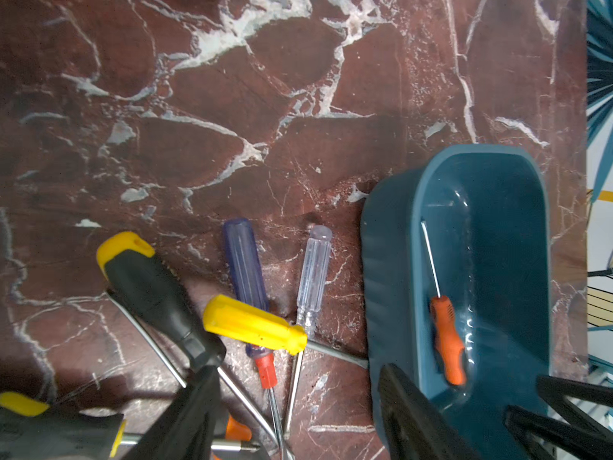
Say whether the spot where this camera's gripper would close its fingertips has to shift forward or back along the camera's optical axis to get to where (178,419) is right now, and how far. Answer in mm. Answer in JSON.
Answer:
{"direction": "back", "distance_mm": 29}

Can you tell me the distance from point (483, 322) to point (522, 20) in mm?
346

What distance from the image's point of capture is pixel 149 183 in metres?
0.145

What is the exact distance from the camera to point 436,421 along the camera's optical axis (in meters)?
0.067

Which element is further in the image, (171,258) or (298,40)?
(298,40)

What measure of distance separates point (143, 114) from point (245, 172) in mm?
64

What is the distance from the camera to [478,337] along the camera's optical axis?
27.5cm

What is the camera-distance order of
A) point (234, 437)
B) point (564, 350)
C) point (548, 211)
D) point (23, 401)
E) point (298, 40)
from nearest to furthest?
point (23, 401)
point (234, 437)
point (298, 40)
point (548, 211)
point (564, 350)

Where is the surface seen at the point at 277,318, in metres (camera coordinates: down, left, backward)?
(0.049, 0.017, -0.153)

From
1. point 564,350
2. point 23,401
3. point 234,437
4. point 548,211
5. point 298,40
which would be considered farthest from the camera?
point 564,350

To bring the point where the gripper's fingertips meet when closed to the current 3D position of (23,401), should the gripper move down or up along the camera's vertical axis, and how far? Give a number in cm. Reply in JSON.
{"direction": "down", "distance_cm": 2.3}

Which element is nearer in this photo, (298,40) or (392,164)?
(298,40)

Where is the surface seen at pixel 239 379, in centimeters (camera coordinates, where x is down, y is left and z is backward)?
(9.4, 4.5, -17.2)

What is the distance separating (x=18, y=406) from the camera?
111 mm

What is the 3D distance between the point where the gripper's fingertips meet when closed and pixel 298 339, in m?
0.065

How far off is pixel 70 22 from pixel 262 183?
0.124m

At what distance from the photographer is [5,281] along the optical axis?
0.388ft

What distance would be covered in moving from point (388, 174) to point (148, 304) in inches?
7.86

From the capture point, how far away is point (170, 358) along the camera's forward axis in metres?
0.152

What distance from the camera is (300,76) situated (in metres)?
0.187

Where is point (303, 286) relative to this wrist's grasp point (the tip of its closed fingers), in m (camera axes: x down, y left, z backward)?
(-0.012, 0.000, -0.089)

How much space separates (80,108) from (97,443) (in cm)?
15.5

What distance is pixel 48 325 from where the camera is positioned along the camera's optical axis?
126mm

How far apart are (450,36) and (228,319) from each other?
321mm

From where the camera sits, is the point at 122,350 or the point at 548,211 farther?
the point at 548,211

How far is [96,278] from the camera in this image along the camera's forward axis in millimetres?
135

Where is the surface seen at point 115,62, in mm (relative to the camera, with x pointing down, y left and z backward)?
(-85, 104, -136)
